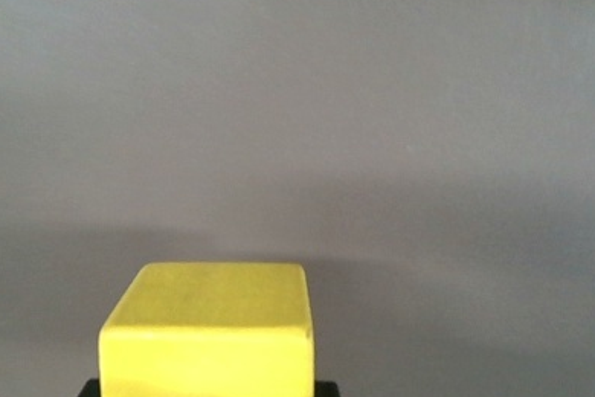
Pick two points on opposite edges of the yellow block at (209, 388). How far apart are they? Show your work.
Physical size ~ 5.0 cm
Edges: (101, 388), (313, 388)
Size in the image = 313 - 101 = 212 px
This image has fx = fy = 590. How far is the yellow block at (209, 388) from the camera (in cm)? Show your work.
Depth = focal length * physical size / size in the image = 590 * 5.0 / 212 = 13.9 cm
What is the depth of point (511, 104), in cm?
23.0
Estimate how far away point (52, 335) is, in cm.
26.1
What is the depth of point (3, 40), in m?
0.236
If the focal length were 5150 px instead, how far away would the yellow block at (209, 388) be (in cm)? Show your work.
Depth = focal length * physical size / size in the image = 5150 * 5.0 / 212 = 121.5 cm
